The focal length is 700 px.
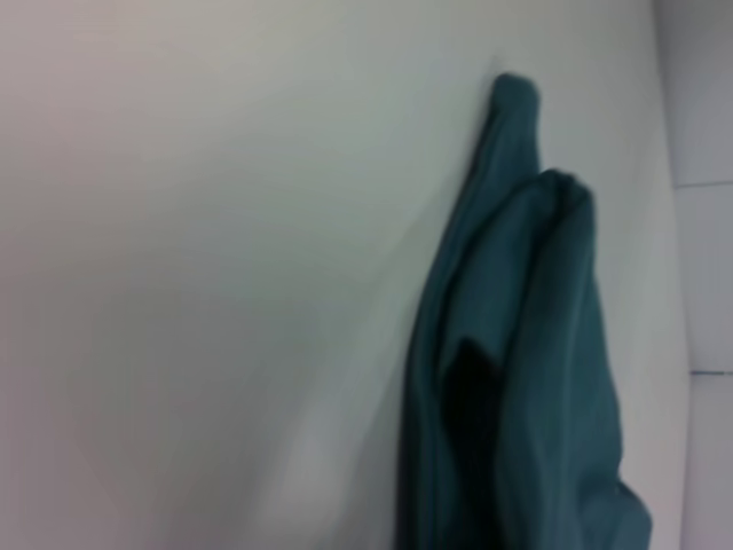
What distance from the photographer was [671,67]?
839 mm

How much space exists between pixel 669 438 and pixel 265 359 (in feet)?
2.616

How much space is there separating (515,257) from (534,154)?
2.70 inches

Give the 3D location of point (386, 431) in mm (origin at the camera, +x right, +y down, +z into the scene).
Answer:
(8, 44, 200)

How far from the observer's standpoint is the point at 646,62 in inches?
28.90

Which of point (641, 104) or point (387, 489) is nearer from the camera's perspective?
point (387, 489)

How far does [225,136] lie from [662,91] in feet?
2.773

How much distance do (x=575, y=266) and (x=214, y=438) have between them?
0.538ft

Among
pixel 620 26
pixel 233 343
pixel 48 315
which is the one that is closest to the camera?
pixel 48 315

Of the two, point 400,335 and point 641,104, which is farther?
point 641,104

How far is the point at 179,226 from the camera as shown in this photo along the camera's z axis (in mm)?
129

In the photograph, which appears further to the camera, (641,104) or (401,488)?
(641,104)

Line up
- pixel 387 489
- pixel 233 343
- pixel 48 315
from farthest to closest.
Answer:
1. pixel 387 489
2. pixel 233 343
3. pixel 48 315

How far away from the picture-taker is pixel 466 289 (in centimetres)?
22.8

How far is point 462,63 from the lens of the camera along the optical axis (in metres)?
0.263

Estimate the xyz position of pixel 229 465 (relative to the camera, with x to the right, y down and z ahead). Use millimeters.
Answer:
(-26, 37, 139)

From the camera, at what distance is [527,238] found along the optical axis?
26.9 cm

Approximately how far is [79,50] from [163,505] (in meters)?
0.077

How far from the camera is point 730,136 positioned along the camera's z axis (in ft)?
2.844

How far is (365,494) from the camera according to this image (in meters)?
0.188

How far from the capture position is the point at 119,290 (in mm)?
116

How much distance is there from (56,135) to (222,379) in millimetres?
55

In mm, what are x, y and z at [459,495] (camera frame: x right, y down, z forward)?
(32, 68, 219)
